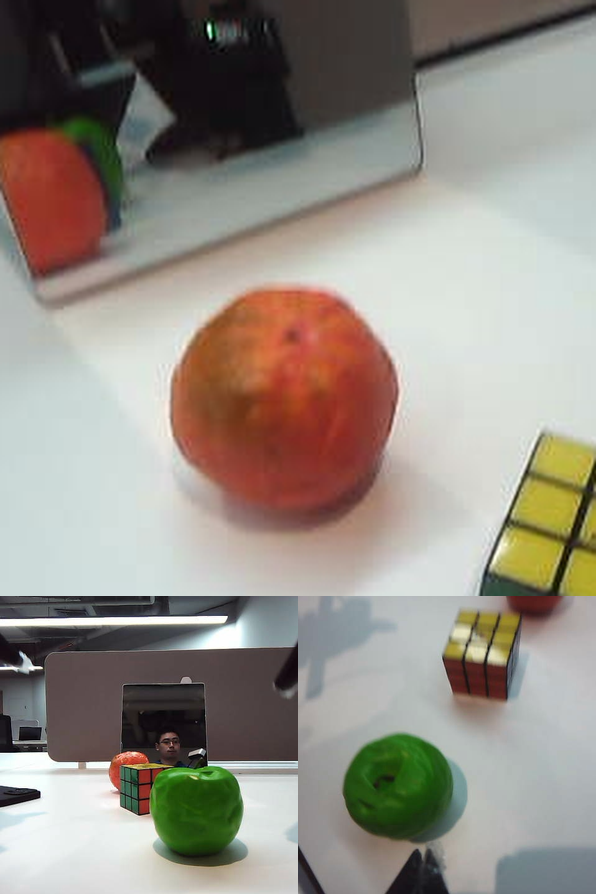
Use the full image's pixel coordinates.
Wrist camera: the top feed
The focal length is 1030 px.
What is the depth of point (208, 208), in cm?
44.5
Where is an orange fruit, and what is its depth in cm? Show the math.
Location: (280, 403)
Endpoints: (274, 517), (291, 288)
Apparent span = √((291 - 274)² + (517 - 288)²) = 230 px
True span ≈ 7.5 cm
Depth = focal length · true span / apparent span = 1030 · 7.5 / 230 = 33.6 cm
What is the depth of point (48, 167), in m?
0.399
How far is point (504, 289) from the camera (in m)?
0.443
